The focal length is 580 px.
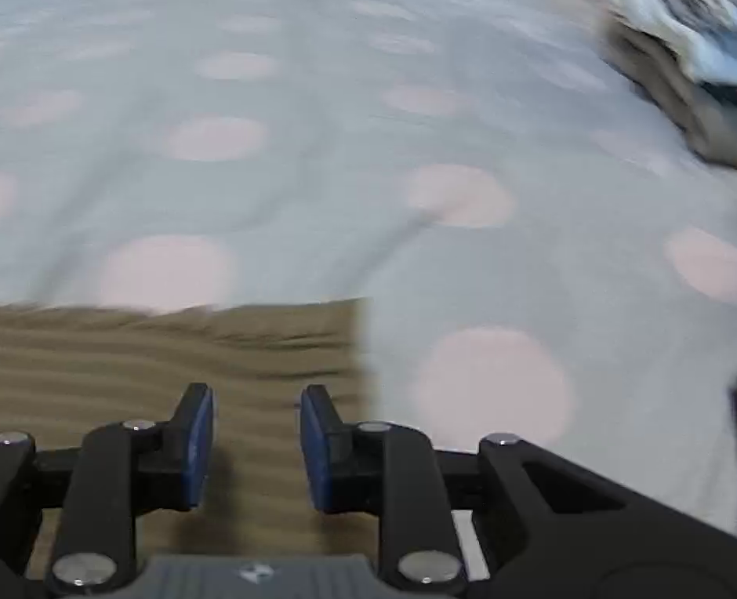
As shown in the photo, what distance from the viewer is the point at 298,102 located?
45.5 centimetres

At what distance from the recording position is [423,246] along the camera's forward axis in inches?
12.77

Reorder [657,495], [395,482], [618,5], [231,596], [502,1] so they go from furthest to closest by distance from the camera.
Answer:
[502,1], [618,5], [657,495], [395,482], [231,596]

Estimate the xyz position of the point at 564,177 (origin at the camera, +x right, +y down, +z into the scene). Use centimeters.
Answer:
(14.0, -8.2, 39.2)

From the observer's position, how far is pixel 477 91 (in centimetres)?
49.3

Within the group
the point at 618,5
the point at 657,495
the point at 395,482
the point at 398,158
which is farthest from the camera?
the point at 618,5

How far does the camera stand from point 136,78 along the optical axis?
19.11 inches

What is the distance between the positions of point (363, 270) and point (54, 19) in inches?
26.28

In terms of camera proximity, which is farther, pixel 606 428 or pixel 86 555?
pixel 606 428

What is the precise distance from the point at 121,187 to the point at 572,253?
0.282 m

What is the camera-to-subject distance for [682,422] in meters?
0.242

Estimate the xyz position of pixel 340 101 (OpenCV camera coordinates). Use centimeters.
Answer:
(-1.9, -15.9, 45.7)

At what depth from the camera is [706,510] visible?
8.19 inches

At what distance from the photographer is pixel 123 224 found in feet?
1.056

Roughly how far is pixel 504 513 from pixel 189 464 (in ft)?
0.163

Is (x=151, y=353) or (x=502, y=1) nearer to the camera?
(x=151, y=353)

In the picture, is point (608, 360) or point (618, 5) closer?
point (608, 360)

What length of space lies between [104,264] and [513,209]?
0.244 metres

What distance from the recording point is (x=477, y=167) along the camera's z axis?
1.285 ft

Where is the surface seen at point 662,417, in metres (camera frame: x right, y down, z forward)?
(0.138, 0.055, 0.244)

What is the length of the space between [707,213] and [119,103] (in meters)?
0.472

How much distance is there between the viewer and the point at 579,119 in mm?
466

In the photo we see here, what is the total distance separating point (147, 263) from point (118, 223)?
4.5cm
